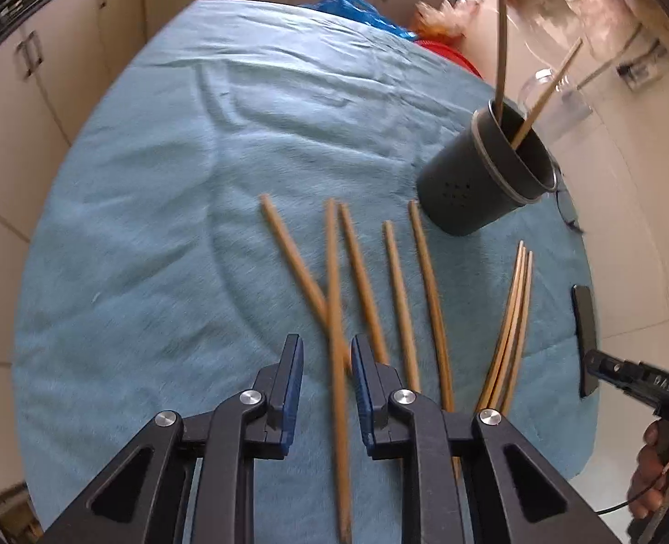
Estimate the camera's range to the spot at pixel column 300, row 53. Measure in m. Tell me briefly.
0.252 m, roughly.
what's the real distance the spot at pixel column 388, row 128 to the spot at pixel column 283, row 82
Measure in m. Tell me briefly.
Best guess: 0.113 m.
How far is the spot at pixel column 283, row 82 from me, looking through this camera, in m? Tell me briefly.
Looks like 0.226 m.
